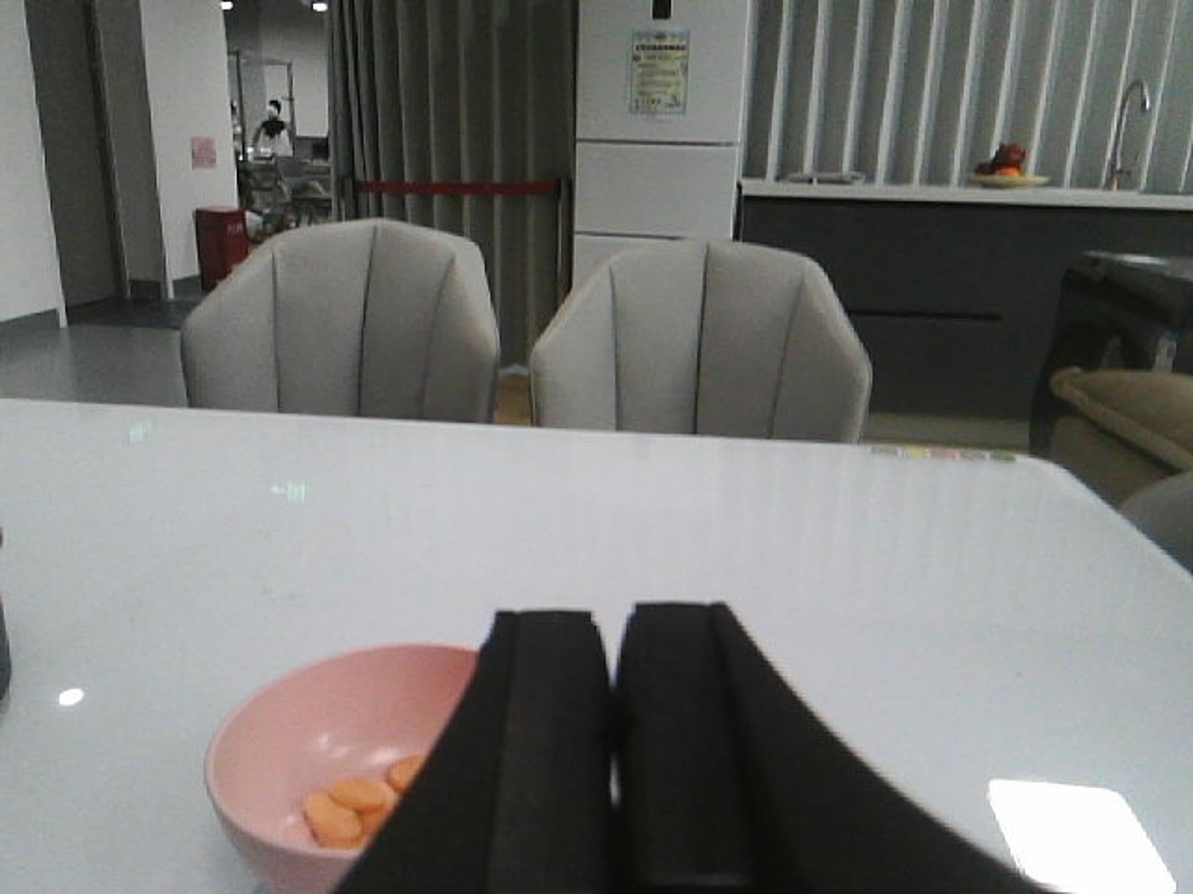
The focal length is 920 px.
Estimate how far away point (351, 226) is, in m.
1.482
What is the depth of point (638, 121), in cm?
319.3
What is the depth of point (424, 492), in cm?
76.9
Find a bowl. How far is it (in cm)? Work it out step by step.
Location: (362, 708)
Edges: (257, 692), (383, 778)
Size in the image = sqrt((383 - 257)^2 + (778 - 692)^2) = 153 px
Physical size: about 6.9 cm
Distance = focal length * physical size / size in the image = 920 * 6.9 / 153 = 41.5 cm
